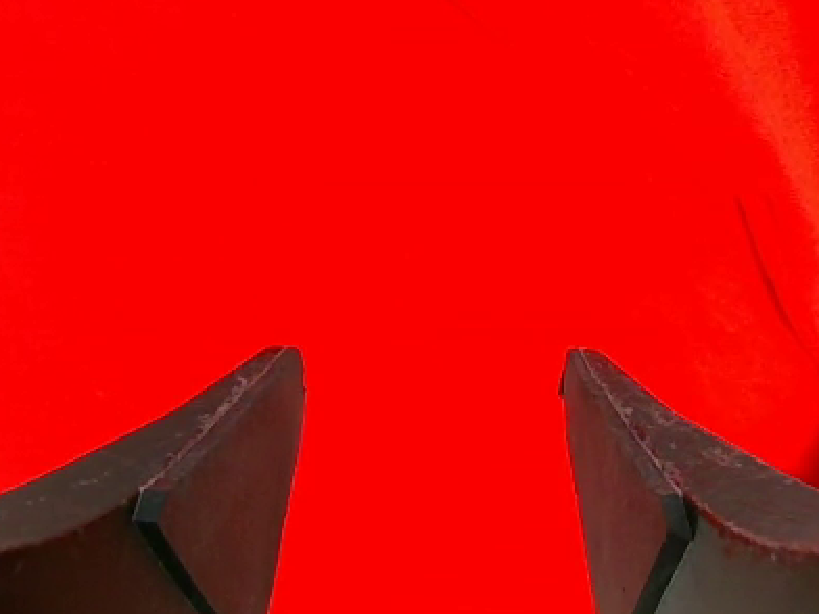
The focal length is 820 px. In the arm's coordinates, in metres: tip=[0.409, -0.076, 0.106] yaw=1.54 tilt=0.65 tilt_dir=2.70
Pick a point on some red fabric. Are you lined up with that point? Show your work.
Red fabric: at (431, 74)
Where the gripper would land if lowered vertically: (347, 238)
Offset right in the picture ≈ 0.025 m
Offset up in the picture ≈ 0.046 m
Picture right, in the arm's axes = (cos(yaw), sin(yaw)) = (cos(1.54), sin(1.54)) = (0.031, 1.000)
Picture up, in the arm's axes = (-sin(yaw), cos(yaw)) = (-1.000, 0.031)
Move = offset right × picture right + offset up × picture up = 0.025 × (0.031, 1.000) + 0.046 × (-1.000, 0.031) = (-0.045, 0.026) m
Goal = tip + move = (0.409, -0.076) + (-0.045, 0.026) = (0.364, -0.050) m
Distance to move = √((-0.045)² + 0.026²) = 0.052 m
Lined up (within 0.02 m)? 0.052 ≥ 0.02, so no
